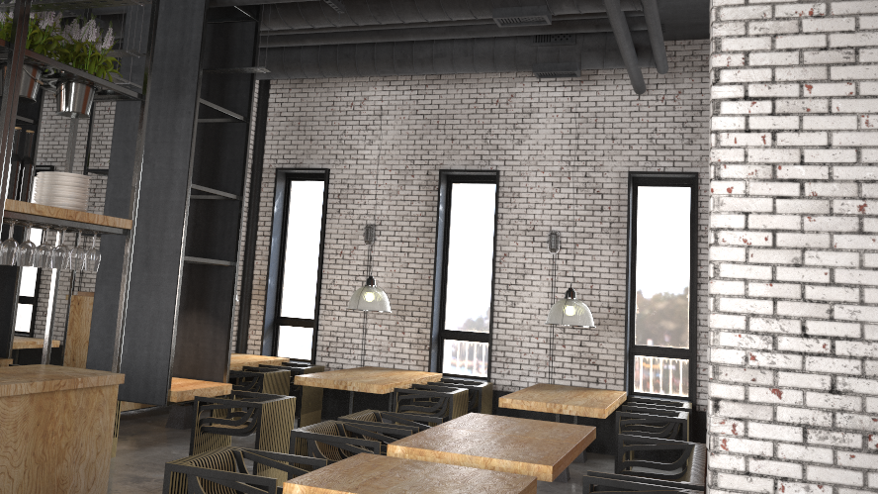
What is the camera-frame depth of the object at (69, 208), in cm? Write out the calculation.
Opposite edges: (52, 207), (86, 208)
Actual span across the line of sight ≈ 22.1 cm
Apparent span = √((86 − 52)² + (208 − 207)²) = 34 px
Focal length ≈ 880 px
Distance from the camera = focal length × actual span / apparent span = 880 × 22.1 / 34 = 572.0 cm
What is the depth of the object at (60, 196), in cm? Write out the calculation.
Opposite edges: (33, 196), (88, 194)
Actual span across the line of sight ≈ 35.8 cm
Apparent span = √((88 − 33)² + (196 − 194)²) = 55 px
Distance from the camera = focal length × actual span / apparent span = 880 × 35.8 / 55 = 572.8 cm
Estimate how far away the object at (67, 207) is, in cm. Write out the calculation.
Opposite edges: (32, 204), (86, 203)
Actual span across the line of sight ≈ 34.5 cm
Apparent span = √((86 − 32)² + (204 − 203)²) = 54 px
Distance from the camera = focal length × actual span / apparent span = 880 × 34.5 / 54 = 562.2 cm
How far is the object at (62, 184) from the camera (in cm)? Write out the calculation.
Opposite edges: (35, 184), (89, 183)
Actual span across the line of sight ≈ 35.0 cm
Apparent span = √((89 − 35)² + (184 − 183)²) = 54 px
Distance from the camera = focal length × actual span / apparent span = 880 × 35.0 / 54 = 570.4 cm
